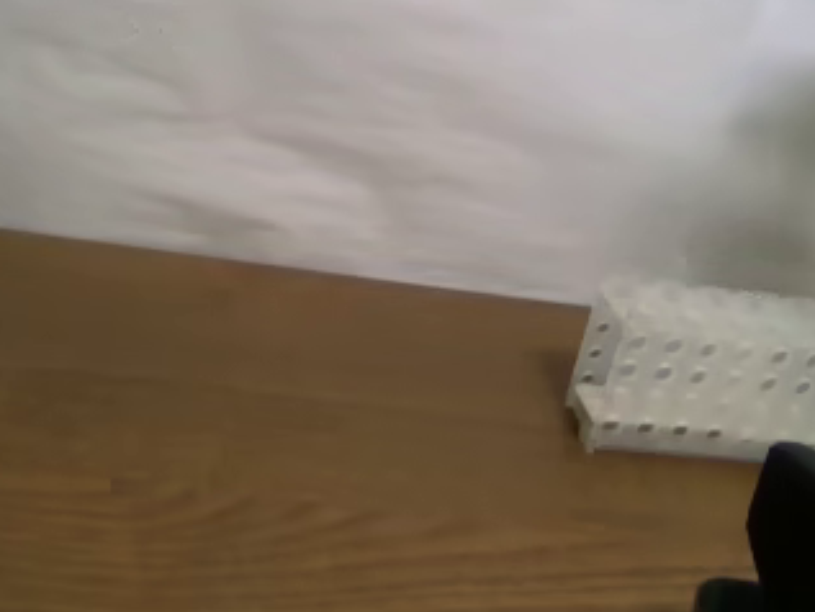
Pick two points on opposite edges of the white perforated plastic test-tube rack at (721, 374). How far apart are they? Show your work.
True size ≈ 10.2 cm
Opposite edges: (734, 456), (746, 292)
Size in pixels = √((746 - 734)² + (456 - 292)²) = 164 px
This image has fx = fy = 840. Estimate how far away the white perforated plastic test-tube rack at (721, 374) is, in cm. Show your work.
Depth = focal length × true size / size in pixels = 840 × 10.2 / 164 = 52.2 cm
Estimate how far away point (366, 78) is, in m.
0.61
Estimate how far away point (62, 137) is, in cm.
63.6
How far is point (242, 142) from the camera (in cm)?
63.5
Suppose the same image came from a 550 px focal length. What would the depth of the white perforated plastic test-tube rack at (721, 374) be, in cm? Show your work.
Depth = focal length × true size / size in pixels = 550 × 10.2 / 164 = 34.2 cm
